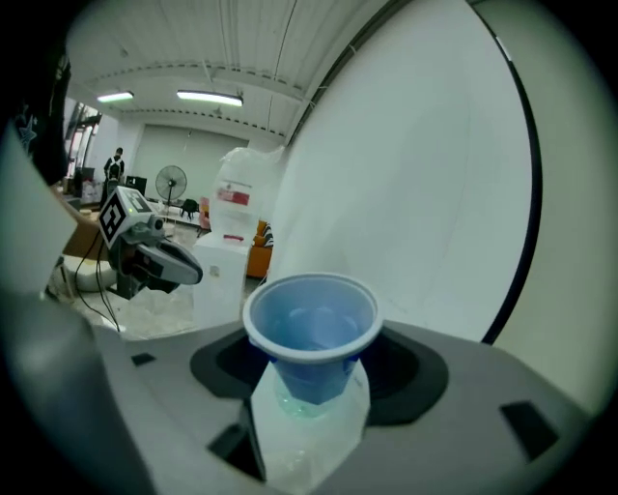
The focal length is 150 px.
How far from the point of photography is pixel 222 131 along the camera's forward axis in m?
2.863

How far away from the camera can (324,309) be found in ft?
0.329

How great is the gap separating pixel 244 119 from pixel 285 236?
11.940 feet

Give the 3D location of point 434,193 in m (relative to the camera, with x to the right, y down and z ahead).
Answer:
(0.197, -0.083, 0.189)

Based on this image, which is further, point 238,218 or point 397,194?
point 238,218

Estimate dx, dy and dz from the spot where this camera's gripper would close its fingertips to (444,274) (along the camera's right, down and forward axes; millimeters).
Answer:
(189, -13, 52)

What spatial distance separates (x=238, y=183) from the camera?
643 millimetres

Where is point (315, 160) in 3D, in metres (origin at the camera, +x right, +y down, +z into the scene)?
(0.019, -0.564, 0.898)

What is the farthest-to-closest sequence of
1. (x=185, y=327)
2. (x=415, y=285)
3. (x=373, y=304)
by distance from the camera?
(x=185, y=327) → (x=415, y=285) → (x=373, y=304)

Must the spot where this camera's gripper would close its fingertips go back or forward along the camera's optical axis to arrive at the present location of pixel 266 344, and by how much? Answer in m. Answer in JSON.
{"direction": "back", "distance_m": 0.055}

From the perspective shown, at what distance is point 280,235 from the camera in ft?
4.974

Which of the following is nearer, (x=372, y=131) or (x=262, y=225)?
(x=372, y=131)

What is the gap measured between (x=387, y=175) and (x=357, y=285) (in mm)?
312

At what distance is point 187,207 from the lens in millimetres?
3083

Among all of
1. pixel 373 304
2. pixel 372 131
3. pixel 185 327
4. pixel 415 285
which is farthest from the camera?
pixel 185 327

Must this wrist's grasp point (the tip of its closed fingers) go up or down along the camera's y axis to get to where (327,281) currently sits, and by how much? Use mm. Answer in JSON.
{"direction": "up", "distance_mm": 28}

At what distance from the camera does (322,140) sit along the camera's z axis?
87.7cm

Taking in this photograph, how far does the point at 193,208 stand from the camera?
314.8 cm

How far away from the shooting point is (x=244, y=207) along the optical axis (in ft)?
2.277

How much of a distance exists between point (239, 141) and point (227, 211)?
389.5 cm

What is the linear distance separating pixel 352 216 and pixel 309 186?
1.914 feet

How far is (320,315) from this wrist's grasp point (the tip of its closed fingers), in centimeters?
1.4

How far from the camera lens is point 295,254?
83.7 centimetres

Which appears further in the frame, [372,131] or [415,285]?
[372,131]

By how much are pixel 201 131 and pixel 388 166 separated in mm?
4905

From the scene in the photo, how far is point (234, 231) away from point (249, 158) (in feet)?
1.242

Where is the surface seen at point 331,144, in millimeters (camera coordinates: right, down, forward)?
(102, -533, 680)
